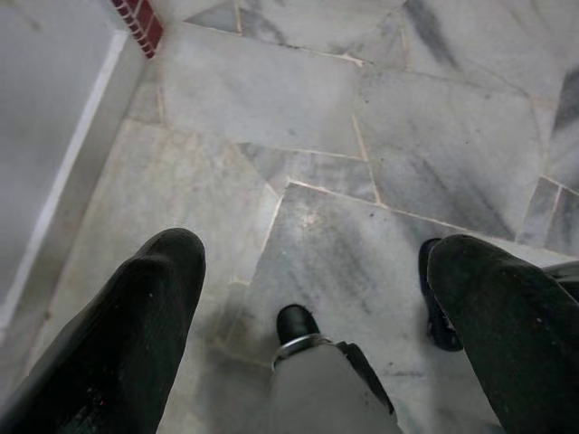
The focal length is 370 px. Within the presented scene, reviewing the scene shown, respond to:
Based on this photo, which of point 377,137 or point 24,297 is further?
point 377,137

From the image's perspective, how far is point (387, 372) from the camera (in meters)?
0.640

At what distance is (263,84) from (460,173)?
40.6 cm

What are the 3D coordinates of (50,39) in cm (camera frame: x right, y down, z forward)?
(-31.5, -23.2, 46.7)

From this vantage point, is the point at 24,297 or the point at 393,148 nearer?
the point at 24,297

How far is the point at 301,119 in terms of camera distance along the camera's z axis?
0.688 metres

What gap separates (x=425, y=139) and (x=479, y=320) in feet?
2.190

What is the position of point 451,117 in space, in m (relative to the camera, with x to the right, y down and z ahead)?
(0.299, -0.193, 0.699)

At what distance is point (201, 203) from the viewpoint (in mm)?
664

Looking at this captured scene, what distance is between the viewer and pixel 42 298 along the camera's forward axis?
0.607 meters

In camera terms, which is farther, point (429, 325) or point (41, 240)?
point (429, 325)

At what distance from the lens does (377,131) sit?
69.0 centimetres

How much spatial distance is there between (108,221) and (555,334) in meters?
0.701

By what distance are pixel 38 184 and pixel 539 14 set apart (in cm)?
95.6

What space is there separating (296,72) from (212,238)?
35.0 centimetres

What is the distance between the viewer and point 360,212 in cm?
67.2

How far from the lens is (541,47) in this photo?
723 millimetres

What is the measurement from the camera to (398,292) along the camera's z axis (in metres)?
0.658

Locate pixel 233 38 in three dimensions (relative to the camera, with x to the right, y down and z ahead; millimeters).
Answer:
(-118, -348, 702)

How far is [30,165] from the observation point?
0.505 metres

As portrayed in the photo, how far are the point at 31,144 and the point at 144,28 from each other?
0.923 feet
